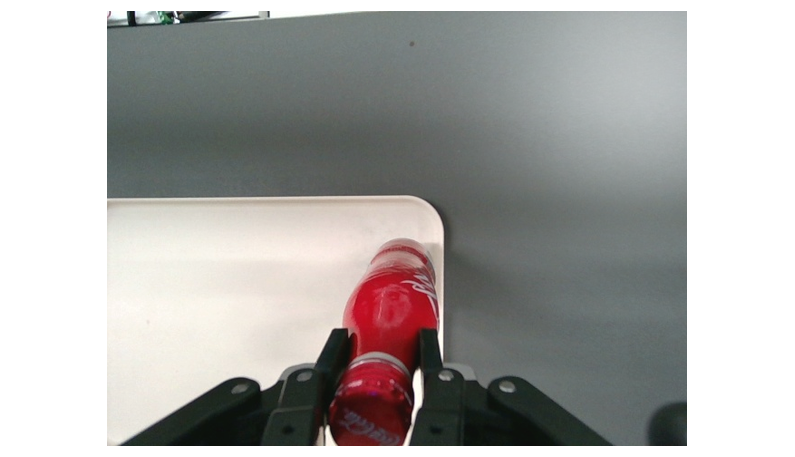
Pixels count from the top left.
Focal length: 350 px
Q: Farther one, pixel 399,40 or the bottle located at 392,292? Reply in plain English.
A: That would be pixel 399,40.
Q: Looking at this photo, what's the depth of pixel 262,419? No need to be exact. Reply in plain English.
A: 8 cm from the camera.
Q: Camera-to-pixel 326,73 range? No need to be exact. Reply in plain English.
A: The camera is 34 cm from pixel 326,73.
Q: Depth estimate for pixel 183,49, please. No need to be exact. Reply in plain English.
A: About 35 cm from the camera.
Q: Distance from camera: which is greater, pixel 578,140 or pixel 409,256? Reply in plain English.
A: Farther: pixel 578,140
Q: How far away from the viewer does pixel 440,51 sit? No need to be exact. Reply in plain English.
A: Roughly 33 cm from the viewpoint.
